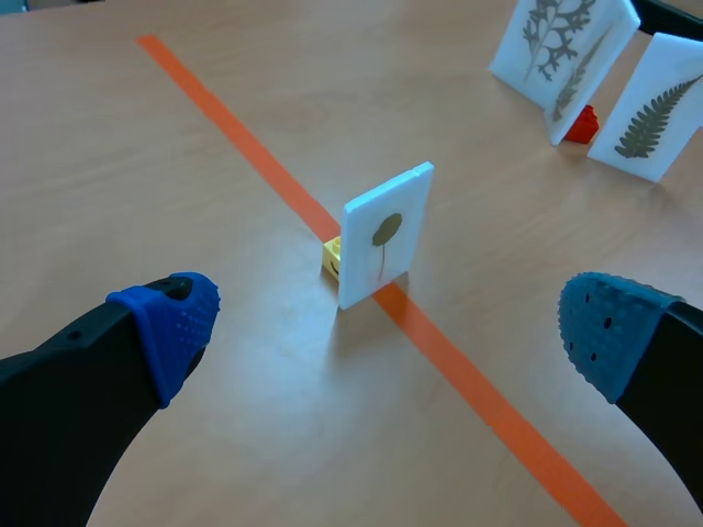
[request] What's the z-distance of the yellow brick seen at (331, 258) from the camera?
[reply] 26.5 cm.
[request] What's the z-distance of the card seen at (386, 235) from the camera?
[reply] 22.9 cm.
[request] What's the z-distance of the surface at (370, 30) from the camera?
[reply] 47.7 cm.
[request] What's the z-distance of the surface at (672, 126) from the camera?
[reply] 34.6 cm.
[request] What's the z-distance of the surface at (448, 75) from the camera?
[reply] 43.9 cm.
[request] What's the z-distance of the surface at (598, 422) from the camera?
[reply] 23.4 cm.
